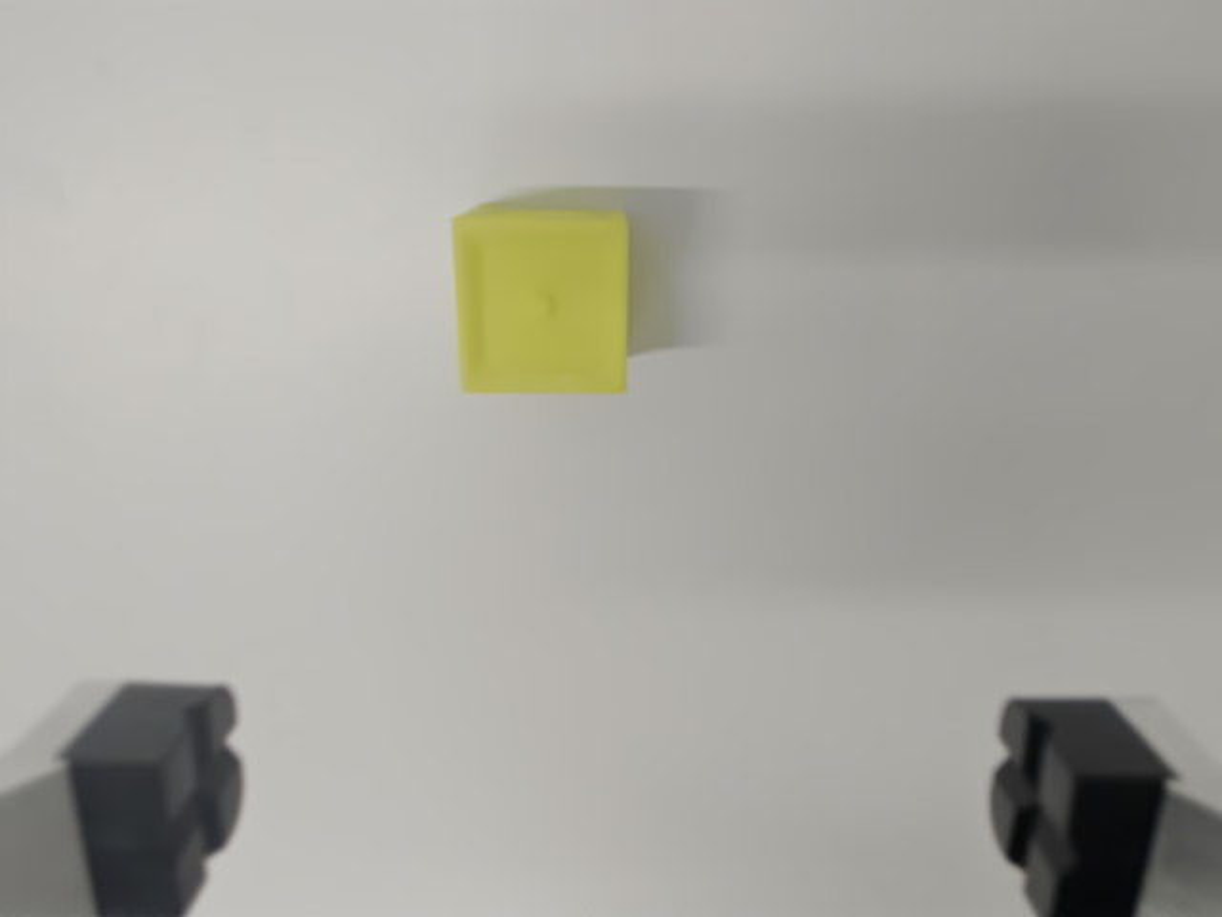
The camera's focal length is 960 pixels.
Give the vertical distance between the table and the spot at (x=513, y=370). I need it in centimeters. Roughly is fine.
Its height is 5 cm.

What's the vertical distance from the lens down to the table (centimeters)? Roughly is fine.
It's 36 cm up.

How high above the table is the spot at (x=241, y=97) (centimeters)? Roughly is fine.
Its height is 0 cm.

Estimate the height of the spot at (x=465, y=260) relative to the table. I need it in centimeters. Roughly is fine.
Its height is 5 cm.

